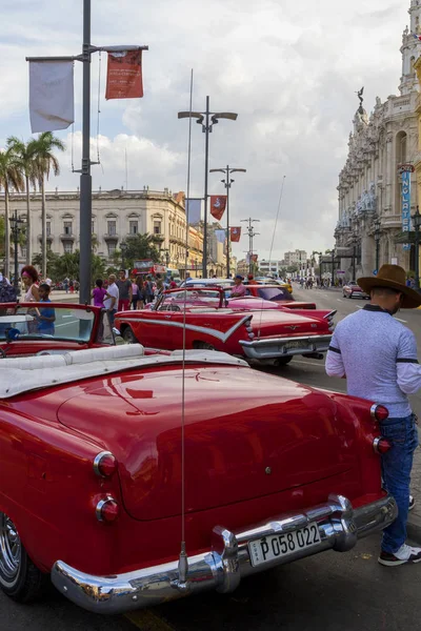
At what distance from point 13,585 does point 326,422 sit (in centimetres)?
186

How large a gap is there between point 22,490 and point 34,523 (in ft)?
0.60

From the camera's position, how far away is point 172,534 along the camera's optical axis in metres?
2.85

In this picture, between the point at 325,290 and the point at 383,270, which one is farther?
the point at 325,290

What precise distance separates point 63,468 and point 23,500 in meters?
0.43

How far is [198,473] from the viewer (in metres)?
2.95

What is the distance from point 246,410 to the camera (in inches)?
127

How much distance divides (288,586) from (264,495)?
0.87 metres

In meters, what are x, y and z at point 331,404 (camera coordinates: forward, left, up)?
(3.54, -0.66, -0.48)

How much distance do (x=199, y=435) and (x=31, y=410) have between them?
3.32ft

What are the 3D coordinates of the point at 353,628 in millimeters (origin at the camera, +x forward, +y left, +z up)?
(3193, -702, -1541)

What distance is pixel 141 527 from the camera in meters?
2.79

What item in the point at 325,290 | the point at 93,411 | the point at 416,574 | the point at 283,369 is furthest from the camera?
the point at 325,290

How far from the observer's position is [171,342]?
447 inches

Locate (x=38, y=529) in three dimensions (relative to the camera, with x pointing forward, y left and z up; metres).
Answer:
(3.03, 0.80, -1.00)

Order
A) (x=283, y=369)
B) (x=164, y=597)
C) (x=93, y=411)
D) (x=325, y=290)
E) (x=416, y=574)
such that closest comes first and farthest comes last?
(x=164, y=597)
(x=93, y=411)
(x=416, y=574)
(x=283, y=369)
(x=325, y=290)

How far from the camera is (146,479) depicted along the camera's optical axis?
282 cm

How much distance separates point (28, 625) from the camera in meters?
3.21

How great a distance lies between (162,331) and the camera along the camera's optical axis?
37.8 ft

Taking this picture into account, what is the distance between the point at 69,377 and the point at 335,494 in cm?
159

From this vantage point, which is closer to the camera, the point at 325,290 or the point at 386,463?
the point at 386,463

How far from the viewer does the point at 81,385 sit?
3.65 m

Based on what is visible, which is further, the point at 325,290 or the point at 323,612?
the point at 325,290
